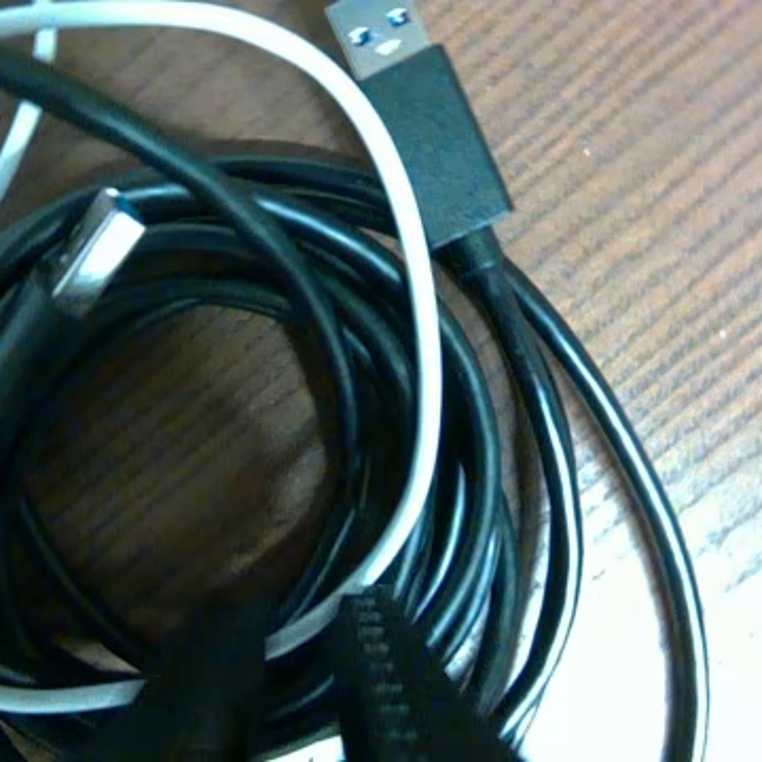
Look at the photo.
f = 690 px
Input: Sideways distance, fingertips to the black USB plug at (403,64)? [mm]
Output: 16 mm right
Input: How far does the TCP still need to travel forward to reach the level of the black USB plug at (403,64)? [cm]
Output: 4.1 cm
